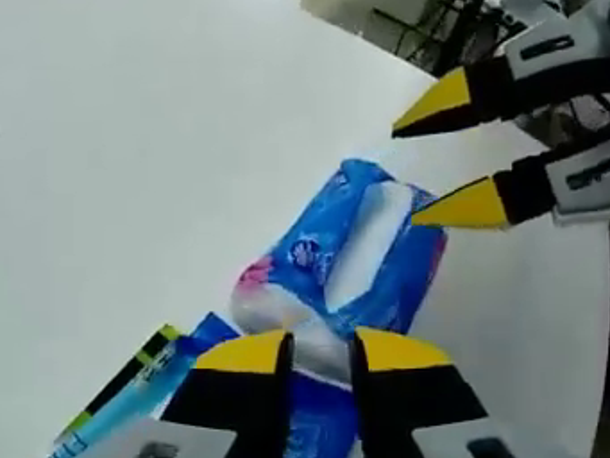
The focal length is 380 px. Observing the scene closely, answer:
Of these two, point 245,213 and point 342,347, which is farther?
point 245,213

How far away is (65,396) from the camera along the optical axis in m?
0.171

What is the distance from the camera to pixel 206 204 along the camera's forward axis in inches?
10.57

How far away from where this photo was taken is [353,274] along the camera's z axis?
0.193m

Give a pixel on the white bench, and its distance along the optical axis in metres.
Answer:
(79, 115), 0.287 metres

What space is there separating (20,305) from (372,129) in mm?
338

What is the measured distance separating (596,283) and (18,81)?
0.637m

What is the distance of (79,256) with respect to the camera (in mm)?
222

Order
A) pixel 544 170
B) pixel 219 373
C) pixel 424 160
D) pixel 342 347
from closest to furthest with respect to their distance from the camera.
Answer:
pixel 219 373
pixel 544 170
pixel 342 347
pixel 424 160

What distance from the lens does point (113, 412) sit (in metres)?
0.149

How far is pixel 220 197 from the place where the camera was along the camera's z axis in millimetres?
275

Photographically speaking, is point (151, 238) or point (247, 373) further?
point (151, 238)

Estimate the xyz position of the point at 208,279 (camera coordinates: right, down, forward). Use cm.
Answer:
(-6.2, 3.4, 23.7)

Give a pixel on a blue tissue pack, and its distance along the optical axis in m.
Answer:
[344,258], 0.197 m

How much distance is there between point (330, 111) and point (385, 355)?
0.305 metres

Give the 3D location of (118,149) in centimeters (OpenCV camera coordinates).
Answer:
(-15.3, -5.9, 27.8)

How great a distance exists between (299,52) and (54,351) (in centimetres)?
39.8

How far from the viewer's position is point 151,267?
23.2 cm

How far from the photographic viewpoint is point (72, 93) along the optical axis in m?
0.300
